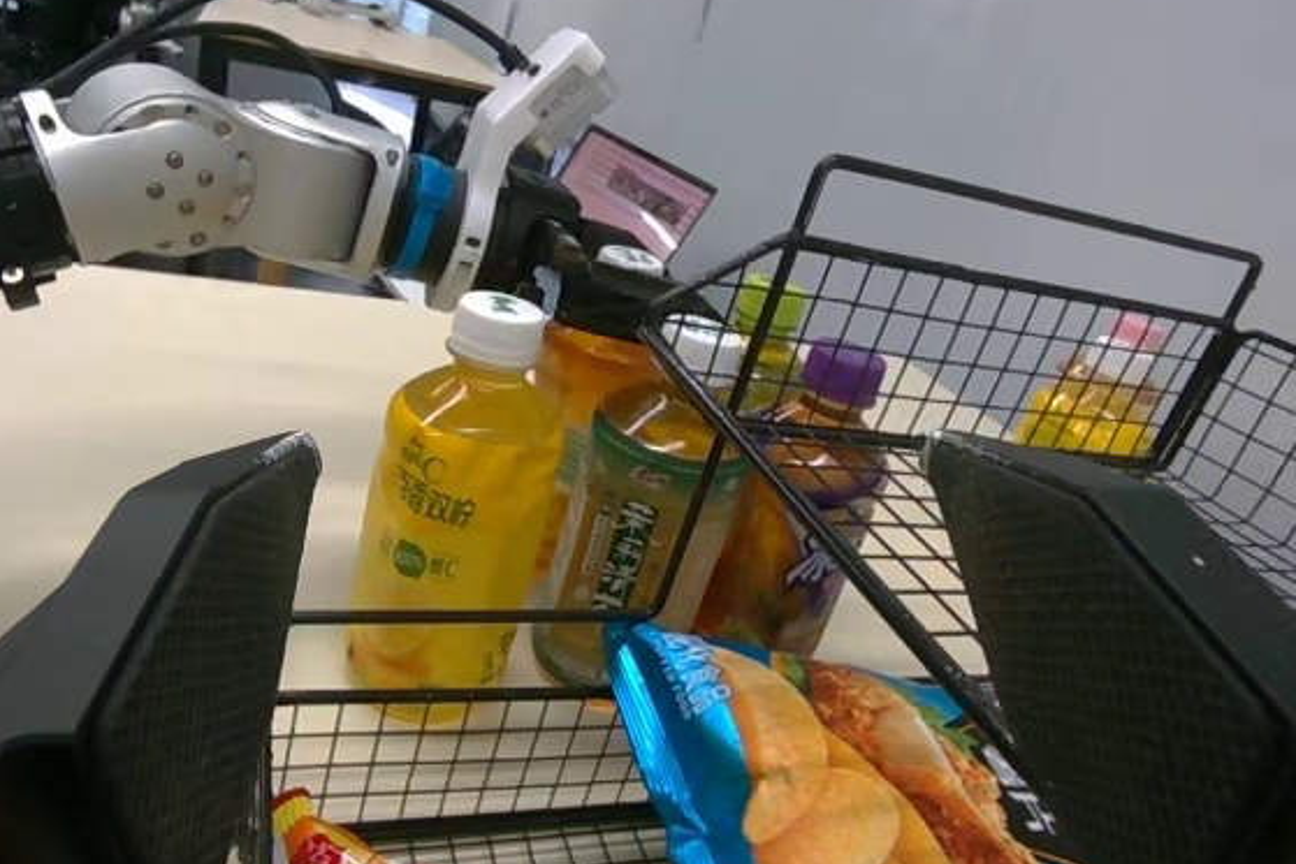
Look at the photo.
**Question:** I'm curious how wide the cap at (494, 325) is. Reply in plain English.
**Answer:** Close to 3.0 centimeters.

